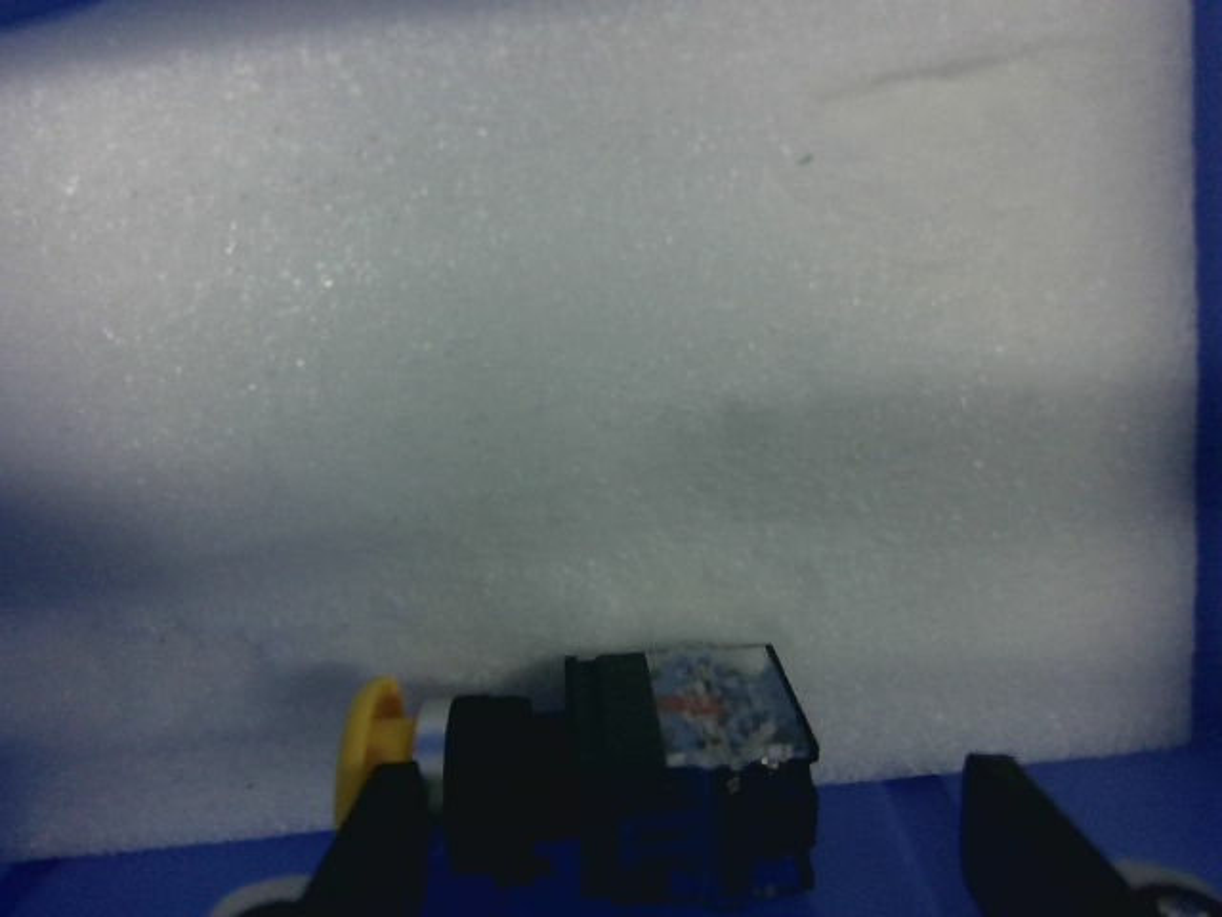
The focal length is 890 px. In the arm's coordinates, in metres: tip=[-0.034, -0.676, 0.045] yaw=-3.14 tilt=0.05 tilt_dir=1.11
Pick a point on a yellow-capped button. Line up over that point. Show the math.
Yellow-capped button: pixel (611, 774)
Spot straight below the gripper: (685, 779)
Gap right in the picture ≈ -0.012 m
Gap up in the picture ≈ 0.011 m
Picture right, in the arm's axes = (cos(yaw), sin(yaw)) = (cos(-3.14), sin(-3.14)) = (-1.000, -0.002)
Picture up, in the arm's axes = (-sin(yaw), cos(yaw)) = (0.002, -1.000)
Move = gap right · picture right + gap up · picture up = -0.012 · (-1.000, -0.002) + 0.011 · (0.002, -1.000) = (0.012, -0.011) m
New position = tip + move = (-0.034, -0.676) + (0.012, -0.011) = (-0.022, -0.687) m
Distance to move = √(0.012² + (-0.011)²) = 0.016 m
Already lined up (within 0.02 m)? 0.016 < 0.02, so yes
